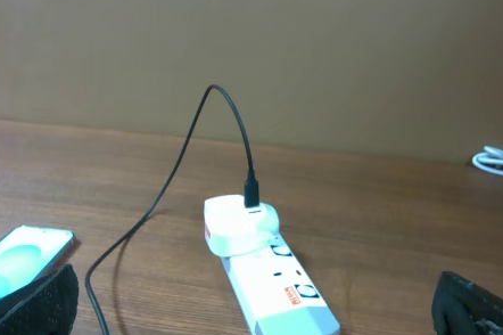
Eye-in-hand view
To be level with the phone, the gripper must still advance 22 cm.
Relative to my fingers, the phone is on my left.
